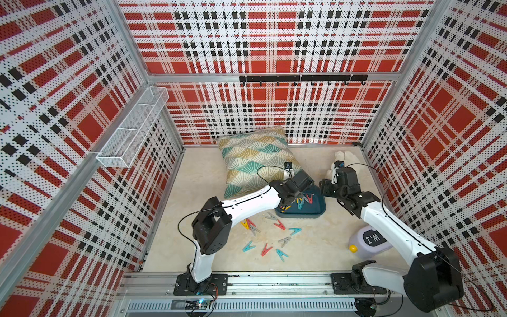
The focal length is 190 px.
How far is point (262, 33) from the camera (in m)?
0.79
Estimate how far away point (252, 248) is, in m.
0.84
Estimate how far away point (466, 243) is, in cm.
64.7
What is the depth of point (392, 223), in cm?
50.1
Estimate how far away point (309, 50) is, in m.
0.84
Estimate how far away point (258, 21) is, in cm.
75.6
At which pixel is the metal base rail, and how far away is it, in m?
(250, 295), 0.728 m
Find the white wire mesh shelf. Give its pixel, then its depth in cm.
(122, 148), 70.6 cm
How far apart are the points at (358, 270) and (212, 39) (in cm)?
104.5
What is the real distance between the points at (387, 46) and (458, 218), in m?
0.73
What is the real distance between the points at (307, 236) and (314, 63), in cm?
79.3
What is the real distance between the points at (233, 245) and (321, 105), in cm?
85.3
